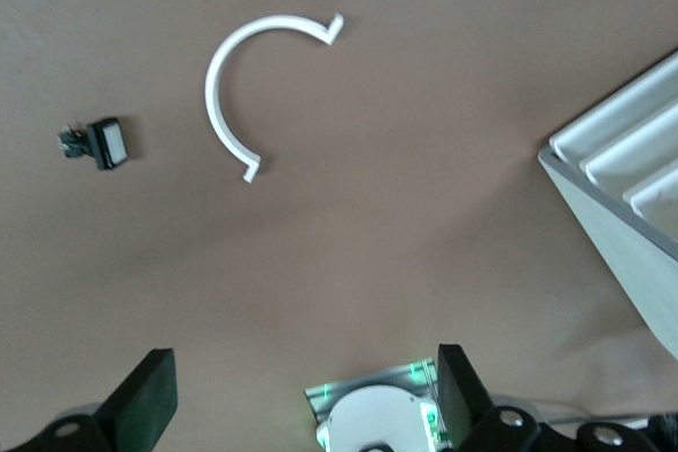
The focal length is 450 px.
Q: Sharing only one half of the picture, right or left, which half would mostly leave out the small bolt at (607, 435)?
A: Left
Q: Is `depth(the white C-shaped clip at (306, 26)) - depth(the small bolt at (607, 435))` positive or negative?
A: Positive
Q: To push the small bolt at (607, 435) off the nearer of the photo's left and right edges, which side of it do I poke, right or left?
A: Left
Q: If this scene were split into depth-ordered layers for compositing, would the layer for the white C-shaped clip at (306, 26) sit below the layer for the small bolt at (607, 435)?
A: Yes
